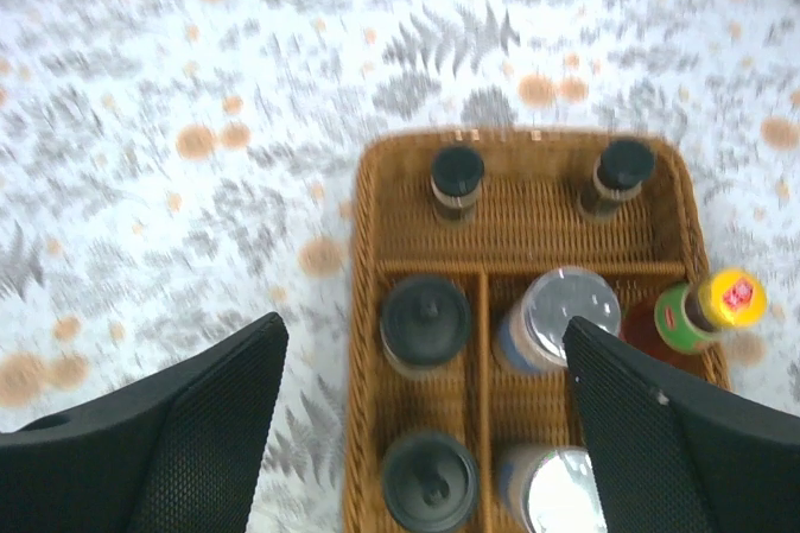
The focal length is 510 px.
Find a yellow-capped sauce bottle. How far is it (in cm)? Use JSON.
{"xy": [674, 323], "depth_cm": 31.6}
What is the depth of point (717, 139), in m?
0.535
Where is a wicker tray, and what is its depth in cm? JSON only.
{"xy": [527, 234], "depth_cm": 48.7}
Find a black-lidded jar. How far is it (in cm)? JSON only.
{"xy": [626, 163], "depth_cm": 39.0}
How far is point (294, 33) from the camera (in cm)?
55.9
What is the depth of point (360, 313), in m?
0.407
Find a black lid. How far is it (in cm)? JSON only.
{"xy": [430, 468], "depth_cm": 30.8}
